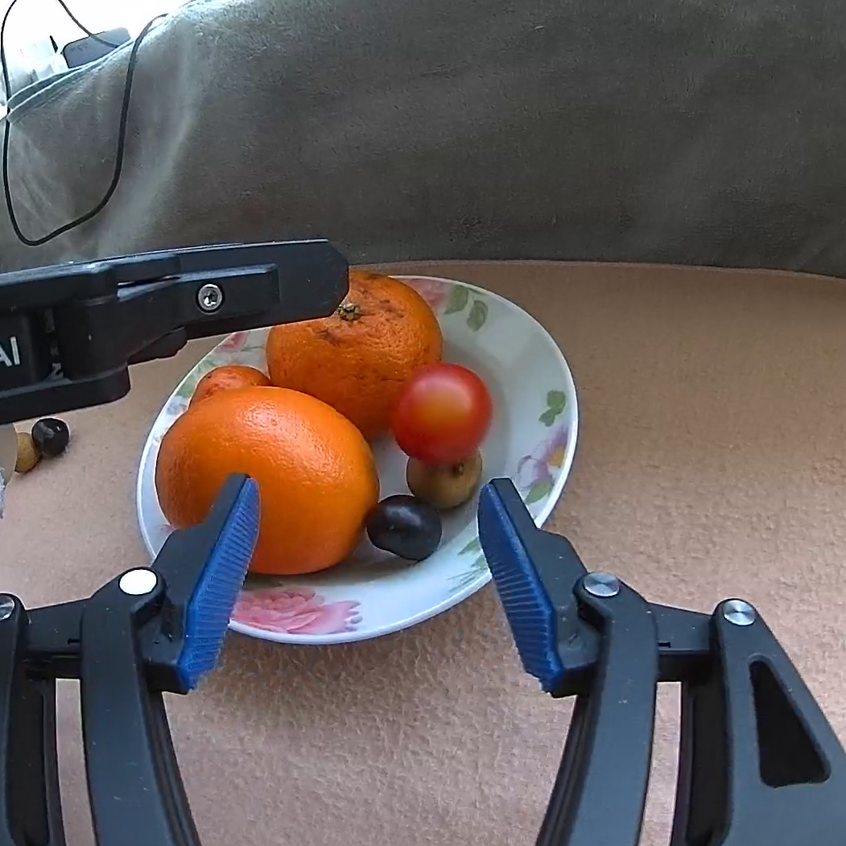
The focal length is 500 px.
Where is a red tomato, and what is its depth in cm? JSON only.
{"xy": [443, 406], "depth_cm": 13.9}
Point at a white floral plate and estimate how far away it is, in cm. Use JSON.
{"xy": [372, 596], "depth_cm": 14.1}
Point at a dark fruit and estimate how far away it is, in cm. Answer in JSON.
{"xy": [403, 526], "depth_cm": 14.8}
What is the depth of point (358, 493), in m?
0.150
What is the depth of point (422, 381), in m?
0.145
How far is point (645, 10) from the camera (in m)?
0.144
